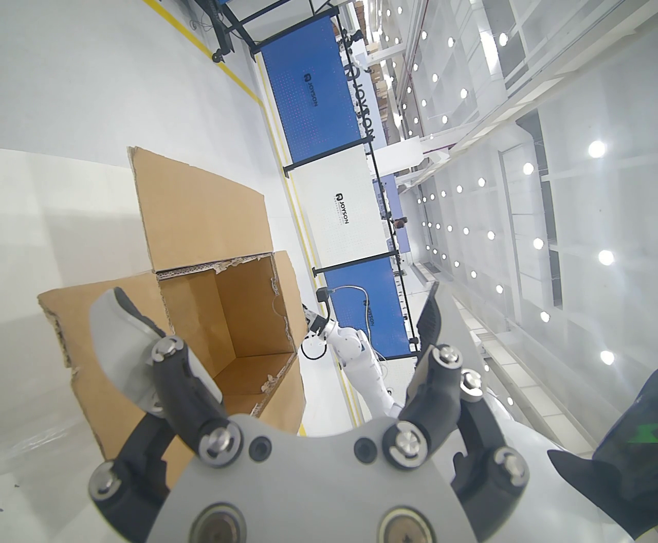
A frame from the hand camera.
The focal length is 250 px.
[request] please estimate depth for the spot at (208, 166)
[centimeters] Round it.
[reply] 163
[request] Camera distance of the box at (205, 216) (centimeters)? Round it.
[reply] 31
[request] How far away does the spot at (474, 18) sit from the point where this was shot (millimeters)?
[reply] 3937
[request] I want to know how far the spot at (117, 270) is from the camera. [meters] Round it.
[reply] 0.35
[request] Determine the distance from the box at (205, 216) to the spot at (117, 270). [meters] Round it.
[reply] 0.17
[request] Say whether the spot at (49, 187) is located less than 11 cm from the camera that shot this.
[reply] no
